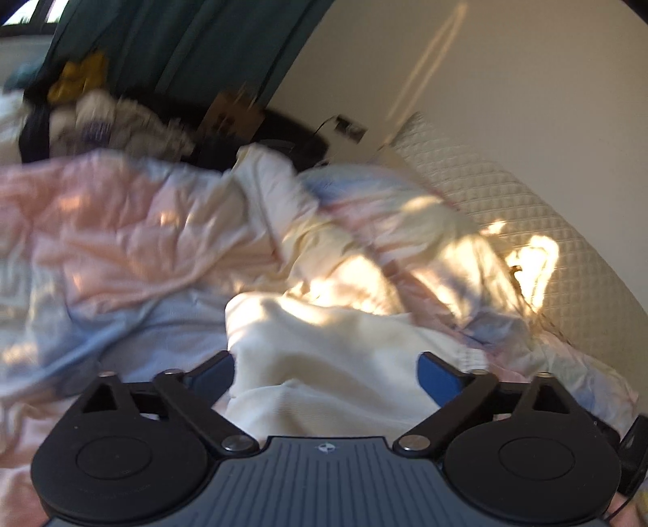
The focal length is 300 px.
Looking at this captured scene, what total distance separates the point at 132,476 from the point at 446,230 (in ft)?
2.450

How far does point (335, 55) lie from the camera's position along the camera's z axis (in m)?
1.472

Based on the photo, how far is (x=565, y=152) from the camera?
0.888 meters

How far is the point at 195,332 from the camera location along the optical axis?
35.3 centimetres

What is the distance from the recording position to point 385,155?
1265mm

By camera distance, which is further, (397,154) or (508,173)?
(397,154)

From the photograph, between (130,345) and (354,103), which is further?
(354,103)

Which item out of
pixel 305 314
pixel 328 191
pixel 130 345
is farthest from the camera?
pixel 328 191

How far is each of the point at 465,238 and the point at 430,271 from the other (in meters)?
0.128

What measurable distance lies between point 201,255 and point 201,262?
0.049 ft

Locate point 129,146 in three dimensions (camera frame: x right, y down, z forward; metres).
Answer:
(-0.691, -0.464, 0.826)

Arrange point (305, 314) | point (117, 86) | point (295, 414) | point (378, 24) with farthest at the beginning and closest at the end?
point (378, 24) → point (117, 86) → point (305, 314) → point (295, 414)

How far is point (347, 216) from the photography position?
0.757m

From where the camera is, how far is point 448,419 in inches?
2.68

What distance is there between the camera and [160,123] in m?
0.971

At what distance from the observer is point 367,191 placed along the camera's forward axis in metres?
0.770

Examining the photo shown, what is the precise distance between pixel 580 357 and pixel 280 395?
1197mm

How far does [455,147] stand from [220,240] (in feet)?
3.606

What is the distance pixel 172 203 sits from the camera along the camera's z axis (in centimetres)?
47.4

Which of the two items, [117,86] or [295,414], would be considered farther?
[117,86]

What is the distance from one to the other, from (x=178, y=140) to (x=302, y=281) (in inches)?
40.22

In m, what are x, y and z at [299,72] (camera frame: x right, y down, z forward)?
(-0.173, -1.343, 1.637)

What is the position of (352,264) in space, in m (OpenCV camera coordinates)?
(0.047, -0.027, 0.547)
